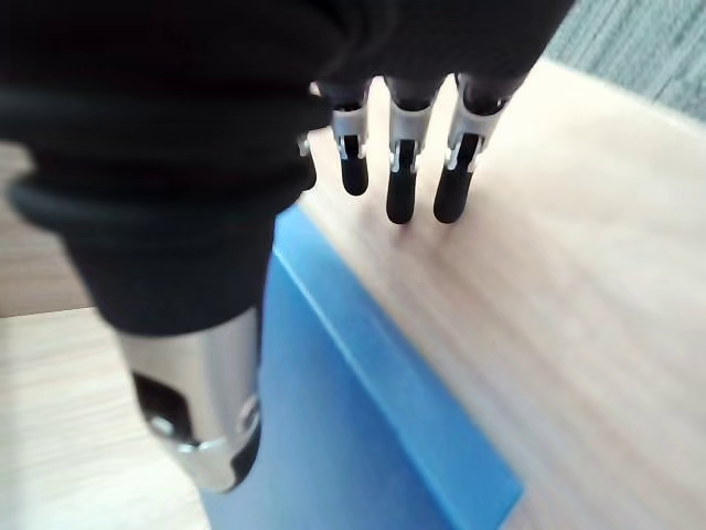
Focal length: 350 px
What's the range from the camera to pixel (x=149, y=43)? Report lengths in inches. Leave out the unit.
1.5
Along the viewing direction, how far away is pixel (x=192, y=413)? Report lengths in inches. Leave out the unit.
2.5
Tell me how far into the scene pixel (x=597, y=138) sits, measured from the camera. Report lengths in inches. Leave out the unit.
4.5
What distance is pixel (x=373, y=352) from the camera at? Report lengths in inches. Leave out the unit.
3.7
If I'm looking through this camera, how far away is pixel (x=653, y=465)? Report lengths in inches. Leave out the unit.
3.0
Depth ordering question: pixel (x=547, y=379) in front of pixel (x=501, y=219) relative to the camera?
Yep
